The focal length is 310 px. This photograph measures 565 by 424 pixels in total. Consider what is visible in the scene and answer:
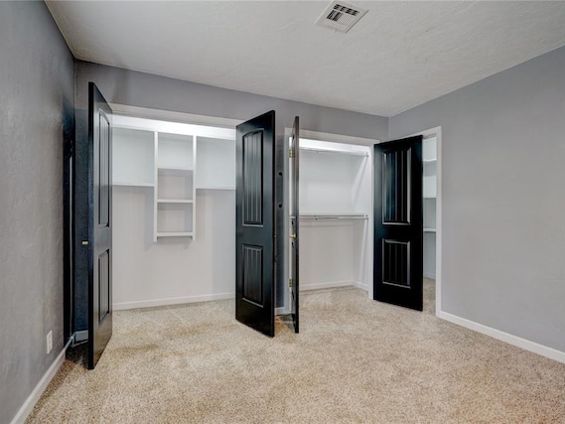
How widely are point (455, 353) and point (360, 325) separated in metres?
0.90

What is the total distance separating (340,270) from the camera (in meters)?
4.87

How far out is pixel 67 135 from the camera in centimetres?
244

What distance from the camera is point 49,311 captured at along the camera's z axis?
2.08m

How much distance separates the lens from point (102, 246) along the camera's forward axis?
2501 mm

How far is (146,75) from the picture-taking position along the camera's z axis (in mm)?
2958

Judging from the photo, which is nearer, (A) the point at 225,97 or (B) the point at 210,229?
(A) the point at 225,97

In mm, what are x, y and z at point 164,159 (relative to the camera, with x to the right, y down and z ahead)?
(-1527, -678, 3937)

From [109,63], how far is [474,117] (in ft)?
11.7

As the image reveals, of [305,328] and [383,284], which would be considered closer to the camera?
[305,328]

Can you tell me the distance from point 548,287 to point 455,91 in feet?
6.87

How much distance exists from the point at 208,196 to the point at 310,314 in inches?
79.6

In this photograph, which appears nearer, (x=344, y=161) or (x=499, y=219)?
(x=499, y=219)

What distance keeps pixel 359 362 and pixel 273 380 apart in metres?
0.72

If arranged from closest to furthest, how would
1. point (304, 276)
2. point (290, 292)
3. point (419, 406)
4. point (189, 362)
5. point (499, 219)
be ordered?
point (419, 406), point (189, 362), point (499, 219), point (290, 292), point (304, 276)

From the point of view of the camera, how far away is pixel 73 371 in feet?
7.24

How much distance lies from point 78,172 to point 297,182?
198 centimetres

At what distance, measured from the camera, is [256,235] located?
3068 millimetres

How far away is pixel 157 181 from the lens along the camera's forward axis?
3.71 meters

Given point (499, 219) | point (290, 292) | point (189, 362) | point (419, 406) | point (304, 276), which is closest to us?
point (419, 406)

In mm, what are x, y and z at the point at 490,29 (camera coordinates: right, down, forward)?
(1502, -1322, 2228)

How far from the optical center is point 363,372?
2247mm

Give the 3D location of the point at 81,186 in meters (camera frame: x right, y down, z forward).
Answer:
(-1.79, -0.23, 2.71)
